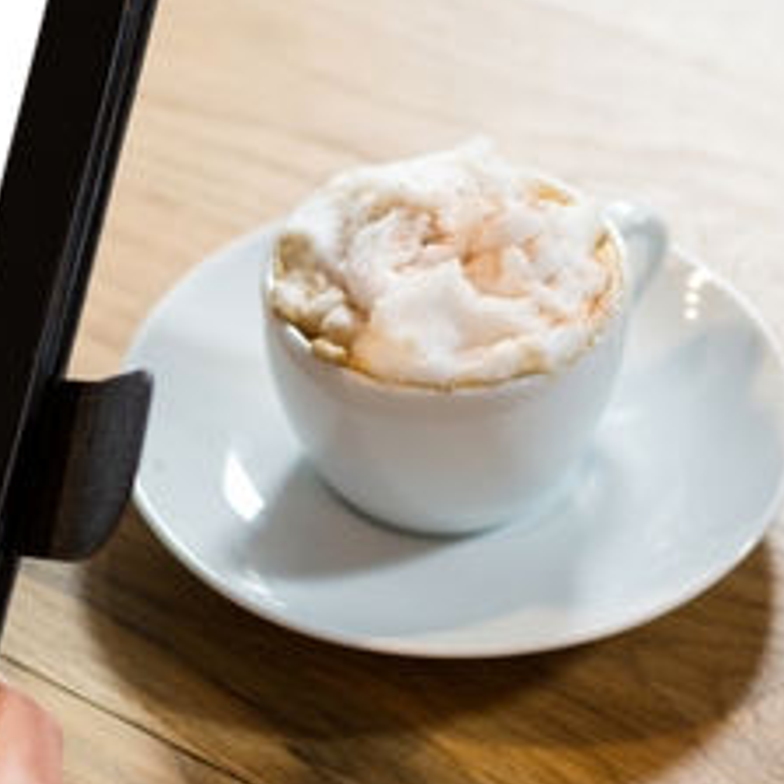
* **estimated width of the white cup at (467, 421):** 7.9 cm
* **estimated width of the coffee cup with cream at (453, 334):** 8.4 cm
* **distance the coffee cup with cream at (453, 334) to the white saucer at (519, 572):** 6.6 cm
